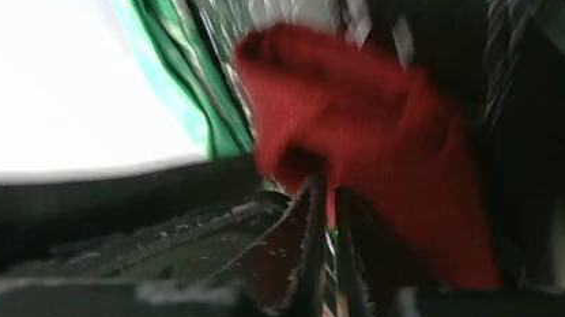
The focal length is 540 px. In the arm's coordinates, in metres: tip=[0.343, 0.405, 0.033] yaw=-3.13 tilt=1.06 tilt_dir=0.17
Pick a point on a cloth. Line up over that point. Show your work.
Cloth: pixel (339, 110)
Where the gripper would land: (398, 155)
Offset right in the picture ≈ -0.004 m
Offset up in the picture ≈ 0.032 m
Picture right, in the arm's axes = (cos(yaw), sin(yaw)) = (cos(-3.13), sin(-3.13)) = (-1.000, -0.012)
Picture up, in the arm's axes = (-sin(yaw), cos(yaw)) = (0.012, -1.000)
Move = offset right × picture right + offset up × picture up = -0.004 × (-1.000, -0.012) + 0.032 × (0.012, -1.000) = (0.004, -0.032) m
Target = tip + move = (0.343, 0.405) + (0.004, -0.032) = (0.347, 0.373) m
Distance to move = √(0.004² + (-0.032)²) = 0.032 m
Lined up before moving (within 0.02 m)? 0.032 ≥ 0.02, so no
